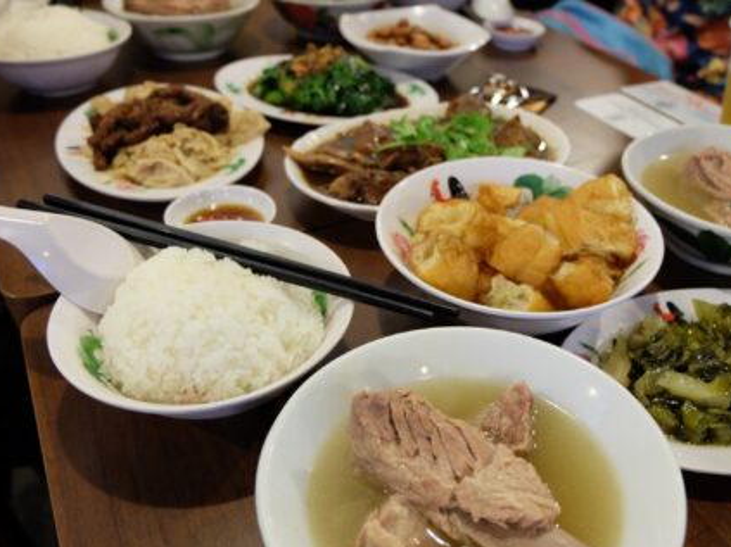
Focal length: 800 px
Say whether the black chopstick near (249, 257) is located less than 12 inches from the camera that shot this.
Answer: no
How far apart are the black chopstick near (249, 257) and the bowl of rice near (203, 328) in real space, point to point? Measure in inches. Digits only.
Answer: 2.1
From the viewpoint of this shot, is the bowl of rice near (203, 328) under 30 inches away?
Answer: yes
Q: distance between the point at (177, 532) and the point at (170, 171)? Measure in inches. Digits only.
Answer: 10.7
